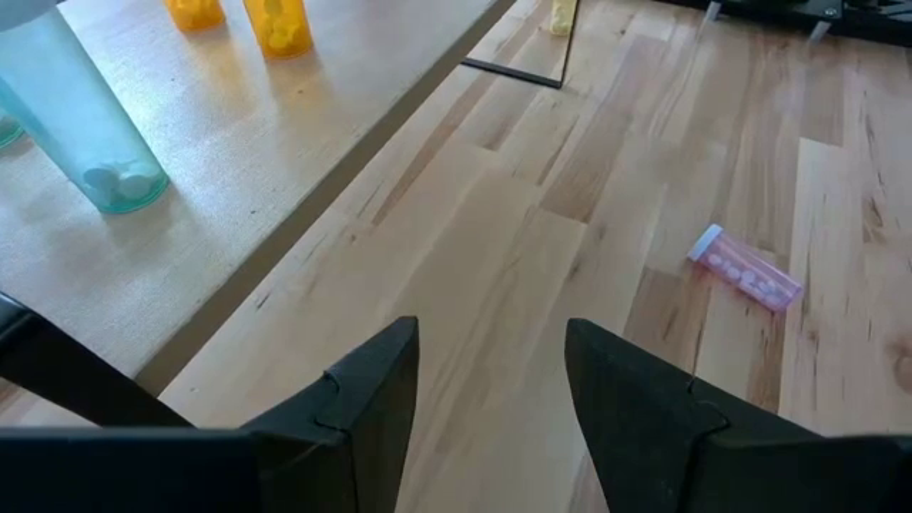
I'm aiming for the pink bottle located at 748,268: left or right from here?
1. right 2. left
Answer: 1
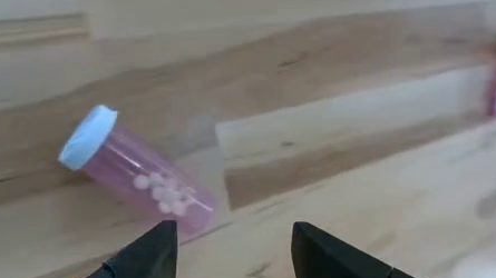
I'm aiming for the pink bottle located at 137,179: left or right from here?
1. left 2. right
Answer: 1
